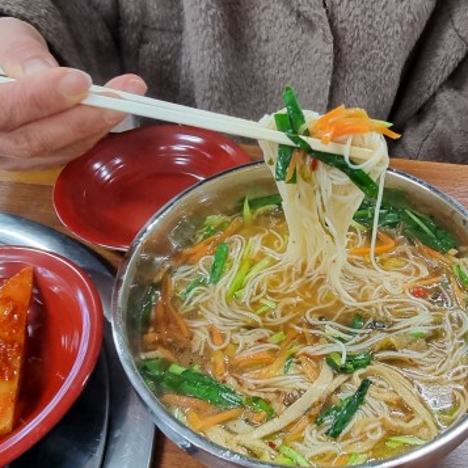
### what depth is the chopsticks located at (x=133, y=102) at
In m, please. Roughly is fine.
0.33 m.

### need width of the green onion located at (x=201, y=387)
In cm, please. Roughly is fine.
1 cm.

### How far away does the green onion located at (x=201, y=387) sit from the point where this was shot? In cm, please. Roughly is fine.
31 cm.

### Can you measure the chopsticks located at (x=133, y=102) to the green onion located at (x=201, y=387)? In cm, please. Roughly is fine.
14 cm.

